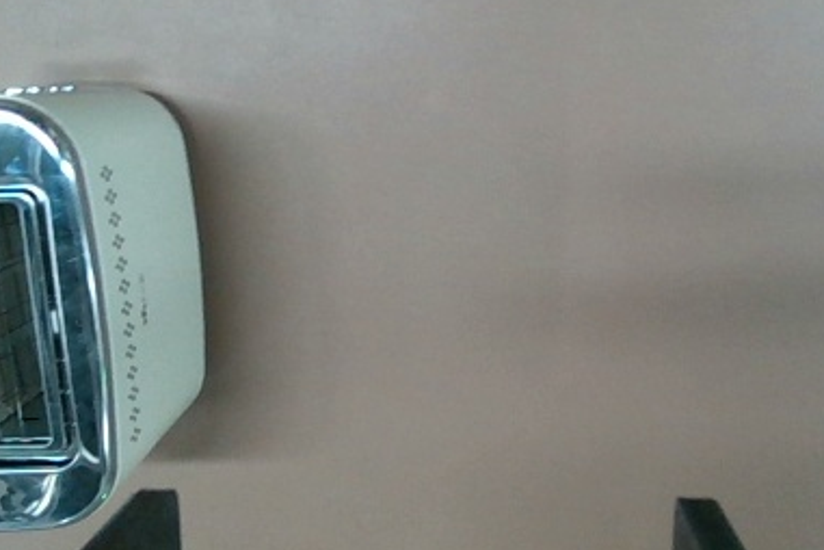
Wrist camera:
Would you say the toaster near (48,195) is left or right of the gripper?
Left.
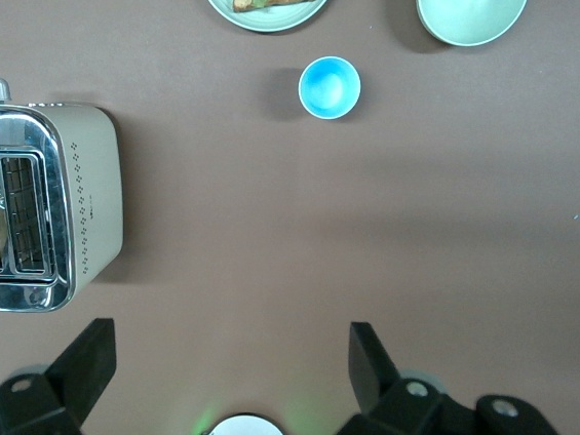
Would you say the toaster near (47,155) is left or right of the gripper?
Left.
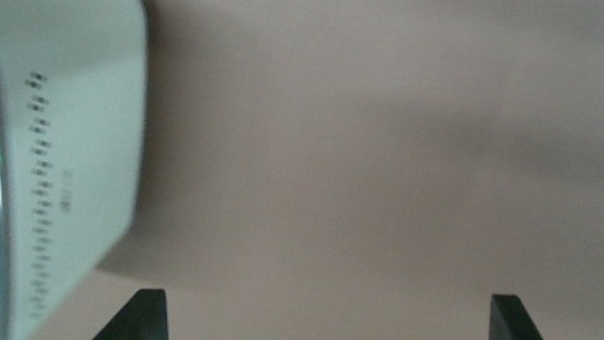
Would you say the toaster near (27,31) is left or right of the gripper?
Left.
